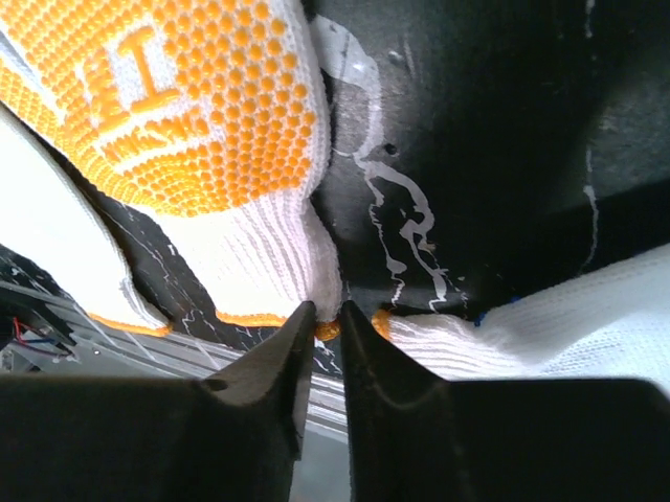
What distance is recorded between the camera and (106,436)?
0.030 meters

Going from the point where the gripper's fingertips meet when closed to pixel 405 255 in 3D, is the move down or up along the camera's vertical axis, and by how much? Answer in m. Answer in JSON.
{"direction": "up", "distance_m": 0.020}

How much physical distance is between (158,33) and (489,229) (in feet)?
0.309

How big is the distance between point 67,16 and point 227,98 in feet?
0.134

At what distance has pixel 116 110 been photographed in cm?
10.4

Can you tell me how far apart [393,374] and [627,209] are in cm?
6.5

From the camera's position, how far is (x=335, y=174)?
0.119m

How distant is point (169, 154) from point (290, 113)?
0.116 feet

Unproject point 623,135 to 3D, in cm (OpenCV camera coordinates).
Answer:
(5.8, -2.4, 8.1)

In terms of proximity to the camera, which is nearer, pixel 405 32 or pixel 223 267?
pixel 405 32

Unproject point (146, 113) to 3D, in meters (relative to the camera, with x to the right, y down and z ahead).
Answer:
(-0.048, -0.036, 0.103)

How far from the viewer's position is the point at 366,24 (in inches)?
3.38

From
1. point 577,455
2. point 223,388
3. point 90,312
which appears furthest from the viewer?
point 90,312

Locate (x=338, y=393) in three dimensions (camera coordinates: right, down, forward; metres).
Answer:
(0.002, 0.083, 0.245)

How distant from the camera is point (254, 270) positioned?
0.140 m

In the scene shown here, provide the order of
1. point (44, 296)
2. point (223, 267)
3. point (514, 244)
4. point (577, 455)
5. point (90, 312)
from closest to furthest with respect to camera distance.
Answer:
point (577, 455)
point (514, 244)
point (223, 267)
point (90, 312)
point (44, 296)

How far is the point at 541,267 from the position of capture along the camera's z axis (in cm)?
11.4

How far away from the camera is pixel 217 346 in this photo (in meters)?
0.271

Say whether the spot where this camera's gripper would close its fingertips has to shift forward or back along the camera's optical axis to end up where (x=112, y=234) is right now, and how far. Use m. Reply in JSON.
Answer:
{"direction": "forward", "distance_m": 0.061}

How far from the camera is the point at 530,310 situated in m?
0.105

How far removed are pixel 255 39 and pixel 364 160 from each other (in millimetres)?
40

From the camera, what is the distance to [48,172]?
17.2 centimetres

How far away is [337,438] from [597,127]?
0.919ft

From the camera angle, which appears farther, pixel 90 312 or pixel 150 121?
pixel 90 312

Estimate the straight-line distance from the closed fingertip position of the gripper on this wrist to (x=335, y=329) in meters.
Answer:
0.009

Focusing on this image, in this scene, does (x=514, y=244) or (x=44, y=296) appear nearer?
(x=514, y=244)

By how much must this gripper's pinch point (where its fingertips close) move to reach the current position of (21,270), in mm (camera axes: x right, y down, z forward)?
(-253, -8, 181)
